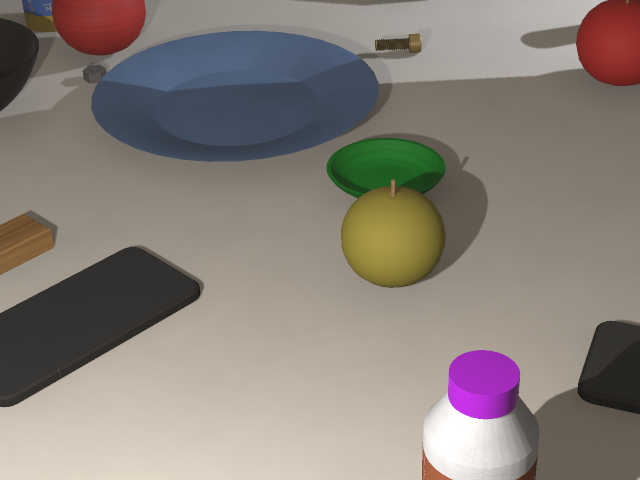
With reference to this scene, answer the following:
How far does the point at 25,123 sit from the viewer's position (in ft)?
3.10

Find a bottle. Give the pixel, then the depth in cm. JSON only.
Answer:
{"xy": [480, 424], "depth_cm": 52.4}

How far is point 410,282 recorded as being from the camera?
29.05 inches

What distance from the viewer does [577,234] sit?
0.80 m

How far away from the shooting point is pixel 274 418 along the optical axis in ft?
2.17

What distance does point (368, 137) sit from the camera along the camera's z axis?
912 mm

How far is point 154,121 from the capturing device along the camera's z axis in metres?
0.93

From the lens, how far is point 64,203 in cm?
84.7

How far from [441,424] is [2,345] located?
11.32 inches

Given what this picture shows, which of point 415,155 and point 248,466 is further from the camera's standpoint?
point 415,155

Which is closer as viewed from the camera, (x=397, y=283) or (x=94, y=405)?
(x=94, y=405)

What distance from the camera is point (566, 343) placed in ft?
2.32

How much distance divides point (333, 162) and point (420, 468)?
0.29 m

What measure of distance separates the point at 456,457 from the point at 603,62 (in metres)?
0.49

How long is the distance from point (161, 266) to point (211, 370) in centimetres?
9.8

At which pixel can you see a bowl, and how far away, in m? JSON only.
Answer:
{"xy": [385, 165], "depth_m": 0.869}

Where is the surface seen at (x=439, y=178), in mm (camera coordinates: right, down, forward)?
(79, -41, 831)

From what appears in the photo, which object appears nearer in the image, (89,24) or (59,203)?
(59,203)

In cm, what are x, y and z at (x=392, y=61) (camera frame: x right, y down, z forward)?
(5.9, -14.5, 101.7)
